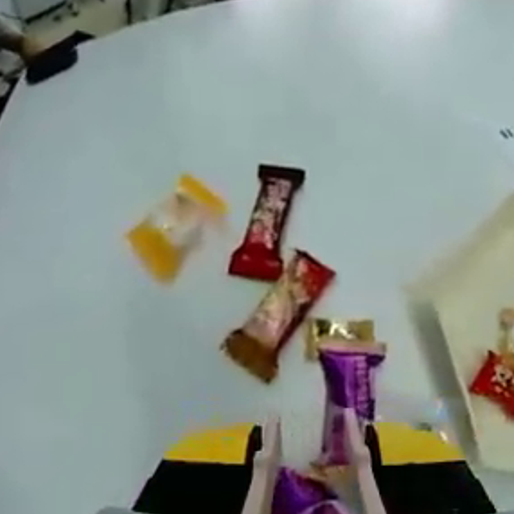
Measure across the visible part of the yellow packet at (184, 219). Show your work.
True size ≈ 7.4 cm
Edge pixels: (143, 264), (212, 190)
Size in pixels = √((212 - 143)² + (264 - 190)²) = 101 px
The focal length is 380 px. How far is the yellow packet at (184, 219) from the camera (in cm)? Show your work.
Distance = focal length × true size / size in pixels = 380 × 7.4 / 101 = 27.8 cm
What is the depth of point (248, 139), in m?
0.33
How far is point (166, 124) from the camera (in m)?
0.35
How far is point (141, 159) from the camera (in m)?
0.32
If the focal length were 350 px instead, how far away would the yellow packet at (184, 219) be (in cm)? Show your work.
Distance = focal length × true size / size in pixels = 350 × 7.4 / 101 = 25.6 cm
